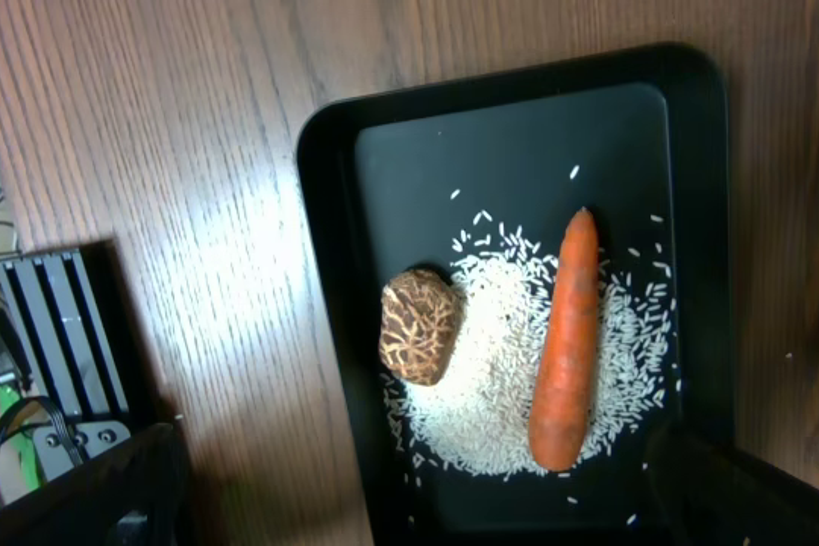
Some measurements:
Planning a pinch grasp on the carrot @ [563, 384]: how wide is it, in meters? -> Around 0.024 meters, I'd say.
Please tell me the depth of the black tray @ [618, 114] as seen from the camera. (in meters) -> It's about 0.239 meters away.
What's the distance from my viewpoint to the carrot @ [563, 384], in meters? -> Depth: 0.251 meters.
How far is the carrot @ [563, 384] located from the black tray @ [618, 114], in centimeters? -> Around 13.7 centimeters, point to point.
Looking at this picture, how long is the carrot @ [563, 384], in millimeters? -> Somewhere around 131 millimeters.
